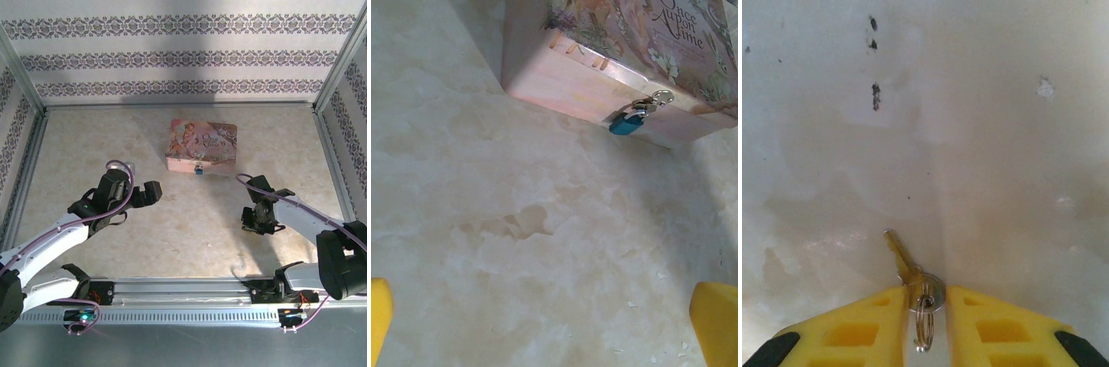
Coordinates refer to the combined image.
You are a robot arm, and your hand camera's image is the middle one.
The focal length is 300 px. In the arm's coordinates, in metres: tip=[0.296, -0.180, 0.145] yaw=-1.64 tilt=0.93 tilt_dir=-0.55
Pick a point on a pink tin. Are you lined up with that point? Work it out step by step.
Pink tin: pixel (628, 46)
Spot straight below the gripper: (436, 291)
Error right in the image ≈ 0.104 m
Error up in the image ≈ 0.182 m
Image right, in the arm's axes = (cos(yaw), sin(yaw)) = (cos(-1.64), sin(-1.64)) = (-0.069, -0.998)
Image up, in the arm's axes = (-sin(yaw), cos(yaw)) = (0.998, -0.069)
Move = error right * image right + error up * image up = 0.104 * (-0.069, -0.998) + 0.182 * (0.998, -0.069) = (0.174, -0.116) m
New position = tip + move = (0.296, -0.180) + (0.174, -0.116) = (0.470, -0.296) m
Length of the move = sqrt(0.174^2 + (-0.116)^2) = 0.209 m
Lined up (within 0.02 m)? 0.209 >= 0.02, so no
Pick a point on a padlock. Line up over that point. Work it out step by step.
Padlock: pixel (633, 122)
Spot straight below the gripper: (436, 291)
Error right in the image ≈ 0.154 m
Error up in the image ≈ 0.152 m
Image right, in the arm's axes = (cos(yaw), sin(yaw)) = (cos(-1.64), sin(-1.64)) = (-0.069, -0.998)
Image up, in the arm's axes = (-sin(yaw), cos(yaw)) = (0.998, -0.069)
Move = error right * image right + error up * image up = 0.154 * (-0.069, -0.998) + 0.152 * (0.998, -0.069) = (0.141, -0.164) m
New position = tip + move = (0.296, -0.180) + (0.141, -0.164) = (0.437, -0.344) m
Length of the move = sqrt(0.141^2 + (-0.164)^2) = 0.216 m
Lined up before moving (within 0.02 m)? 0.216 >= 0.02, so no
